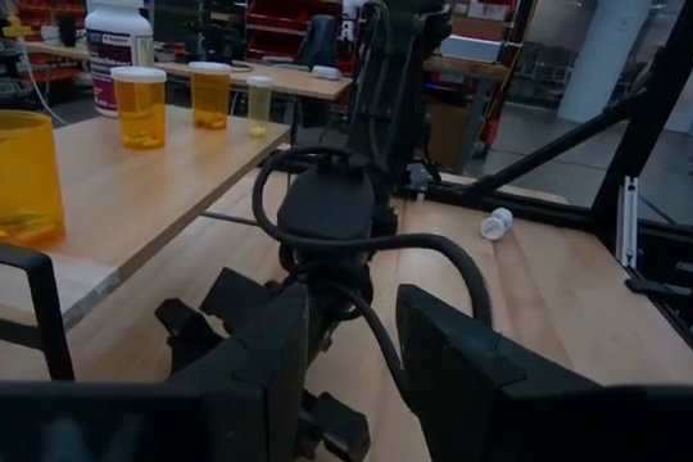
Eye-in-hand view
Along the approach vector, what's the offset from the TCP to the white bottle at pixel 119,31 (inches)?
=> 14.4 in.
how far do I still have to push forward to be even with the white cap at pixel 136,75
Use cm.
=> 27.7 cm.
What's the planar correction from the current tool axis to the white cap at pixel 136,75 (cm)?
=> Left 16.7 cm, then up 6.4 cm.
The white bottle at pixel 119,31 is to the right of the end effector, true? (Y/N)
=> N.
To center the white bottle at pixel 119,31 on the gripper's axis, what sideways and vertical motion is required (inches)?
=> Left 8.5 in, then up 4.2 in.
